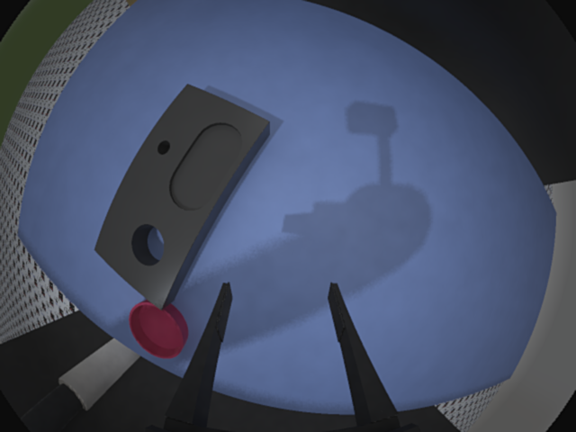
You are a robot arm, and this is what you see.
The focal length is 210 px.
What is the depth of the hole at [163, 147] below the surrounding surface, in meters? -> 0.017 m
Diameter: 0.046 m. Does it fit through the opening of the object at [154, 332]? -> Yes
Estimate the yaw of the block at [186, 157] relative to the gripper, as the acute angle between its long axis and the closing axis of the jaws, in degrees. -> 60°
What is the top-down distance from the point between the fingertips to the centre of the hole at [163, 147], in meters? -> 0.160 m
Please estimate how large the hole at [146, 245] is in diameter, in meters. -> 0.040 m
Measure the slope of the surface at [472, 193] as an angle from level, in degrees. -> 0°
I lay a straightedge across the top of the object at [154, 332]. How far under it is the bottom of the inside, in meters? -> 0.018 m
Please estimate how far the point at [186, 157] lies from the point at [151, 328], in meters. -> 0.201 m
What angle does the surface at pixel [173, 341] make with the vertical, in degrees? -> 90°
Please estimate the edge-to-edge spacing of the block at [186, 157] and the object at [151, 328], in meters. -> 0.004 m
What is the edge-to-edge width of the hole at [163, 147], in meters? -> 0.015 m
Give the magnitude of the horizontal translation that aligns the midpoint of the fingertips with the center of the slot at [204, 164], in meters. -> 0.115 m
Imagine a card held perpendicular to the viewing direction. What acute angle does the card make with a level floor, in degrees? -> 5°
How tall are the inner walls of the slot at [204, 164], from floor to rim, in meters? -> 0.005 m
